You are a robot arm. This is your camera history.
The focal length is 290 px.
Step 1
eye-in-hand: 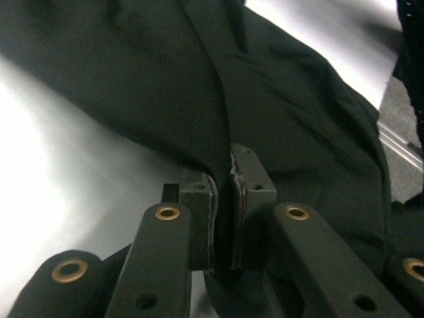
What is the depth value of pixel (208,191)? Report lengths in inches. 3.1 in
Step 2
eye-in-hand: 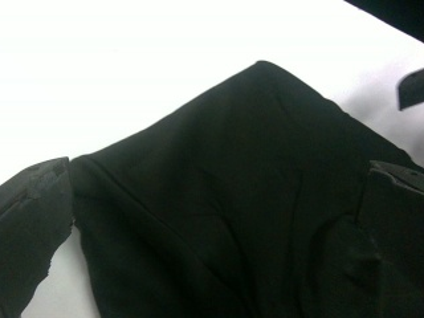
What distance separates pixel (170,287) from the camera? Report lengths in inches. 5.0 in
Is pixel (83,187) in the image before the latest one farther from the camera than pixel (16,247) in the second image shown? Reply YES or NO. YES
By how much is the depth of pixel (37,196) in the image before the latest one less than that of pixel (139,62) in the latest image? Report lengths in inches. 3.9 in
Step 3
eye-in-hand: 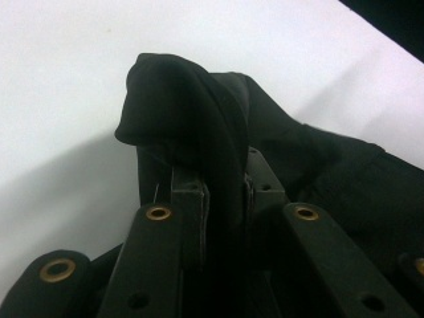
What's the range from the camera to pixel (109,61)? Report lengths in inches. 8.3 in
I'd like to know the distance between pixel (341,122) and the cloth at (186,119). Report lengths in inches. 8.3 in
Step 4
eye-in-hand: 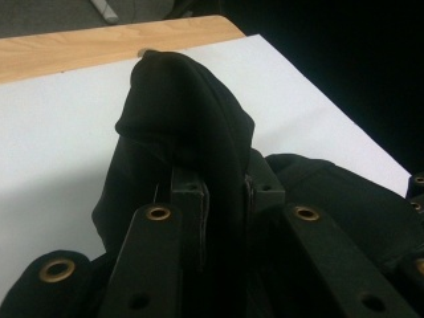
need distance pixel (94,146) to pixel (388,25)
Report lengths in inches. 36.0 in
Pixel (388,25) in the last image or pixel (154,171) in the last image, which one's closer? pixel (154,171) in the last image
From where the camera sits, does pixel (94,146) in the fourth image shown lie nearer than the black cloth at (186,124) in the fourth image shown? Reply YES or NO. NO
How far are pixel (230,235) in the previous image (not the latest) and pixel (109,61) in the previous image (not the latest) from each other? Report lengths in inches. 7.1 in
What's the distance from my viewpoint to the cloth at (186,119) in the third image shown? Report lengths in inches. 3.8 in
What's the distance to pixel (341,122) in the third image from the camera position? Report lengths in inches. 10.4 in
